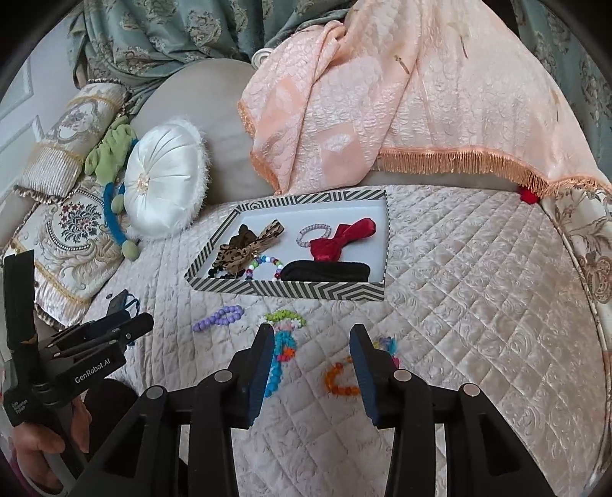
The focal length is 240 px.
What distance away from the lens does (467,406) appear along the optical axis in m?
0.058

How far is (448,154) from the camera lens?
1.219 ft

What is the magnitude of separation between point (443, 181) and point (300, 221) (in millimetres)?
331

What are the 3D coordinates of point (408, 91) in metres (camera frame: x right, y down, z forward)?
(0.197, -0.353, 0.333)

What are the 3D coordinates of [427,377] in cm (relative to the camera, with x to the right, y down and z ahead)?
(12.0, 10.6, 19.8)

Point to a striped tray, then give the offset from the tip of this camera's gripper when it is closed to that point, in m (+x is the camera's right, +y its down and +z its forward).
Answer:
[291, 289], offset (-0.023, -0.012, 0.179)

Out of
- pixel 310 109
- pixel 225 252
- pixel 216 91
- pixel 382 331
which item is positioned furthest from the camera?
pixel 216 91

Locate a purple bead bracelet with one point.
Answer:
[219,318]

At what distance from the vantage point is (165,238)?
610mm

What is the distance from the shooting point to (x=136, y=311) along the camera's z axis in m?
0.403

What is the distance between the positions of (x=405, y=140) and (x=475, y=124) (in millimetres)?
161

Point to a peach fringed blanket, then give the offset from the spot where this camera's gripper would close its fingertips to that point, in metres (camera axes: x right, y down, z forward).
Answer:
[383, 96], offset (0.144, -0.376, 0.217)

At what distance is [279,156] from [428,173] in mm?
342

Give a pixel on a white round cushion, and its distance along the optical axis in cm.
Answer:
[165,184], 52.9 cm

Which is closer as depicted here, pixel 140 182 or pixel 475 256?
pixel 475 256

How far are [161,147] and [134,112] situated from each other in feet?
1.381

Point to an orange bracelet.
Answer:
(340, 379)

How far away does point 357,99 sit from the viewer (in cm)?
38.5

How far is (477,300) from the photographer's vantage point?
0.781ft

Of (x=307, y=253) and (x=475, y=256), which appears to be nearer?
(x=475, y=256)

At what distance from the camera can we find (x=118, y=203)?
0.606 metres

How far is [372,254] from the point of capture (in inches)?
13.55
